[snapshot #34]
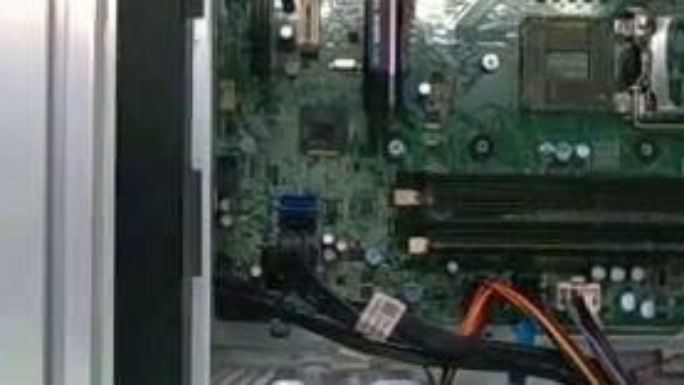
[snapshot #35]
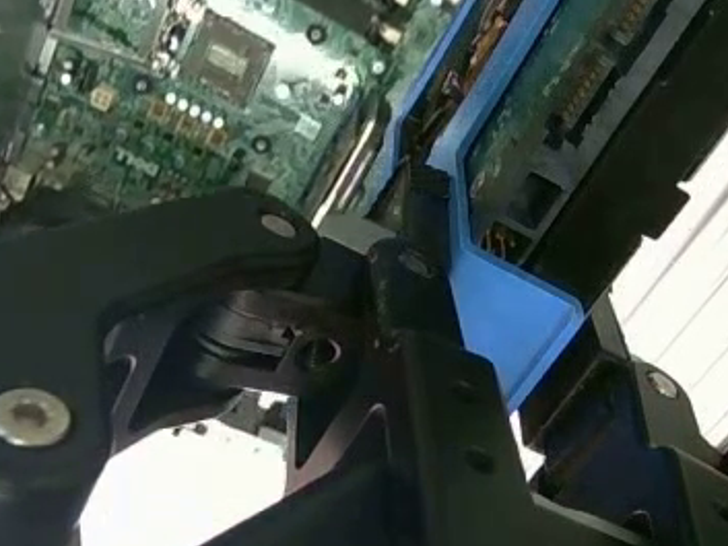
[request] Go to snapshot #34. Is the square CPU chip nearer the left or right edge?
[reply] Right
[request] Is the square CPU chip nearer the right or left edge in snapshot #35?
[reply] Left
